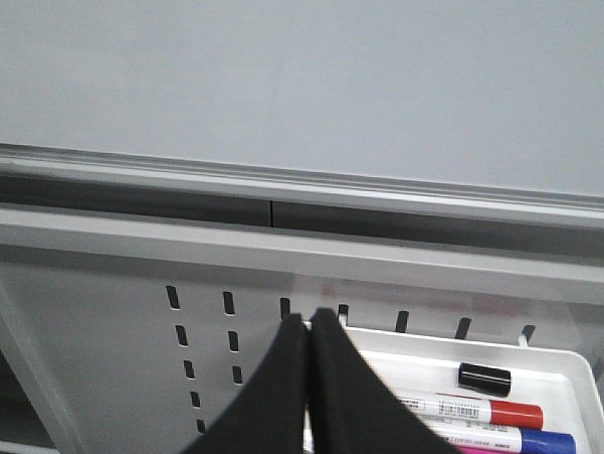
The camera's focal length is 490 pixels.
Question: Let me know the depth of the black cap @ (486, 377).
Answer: The black cap @ (486, 377) has a depth from the camera of 33.8 cm.

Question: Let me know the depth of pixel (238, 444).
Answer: Pixel (238, 444) has a depth from the camera of 6.7 cm.

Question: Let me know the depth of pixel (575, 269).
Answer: Pixel (575, 269) has a depth from the camera of 29.7 cm.

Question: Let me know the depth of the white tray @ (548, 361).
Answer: The white tray @ (548, 361) has a depth from the camera of 34.5 cm.

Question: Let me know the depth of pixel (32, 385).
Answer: Pixel (32, 385) has a depth from the camera of 43.1 cm.

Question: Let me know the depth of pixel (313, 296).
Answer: Pixel (313, 296) has a depth from the camera of 34.6 cm.

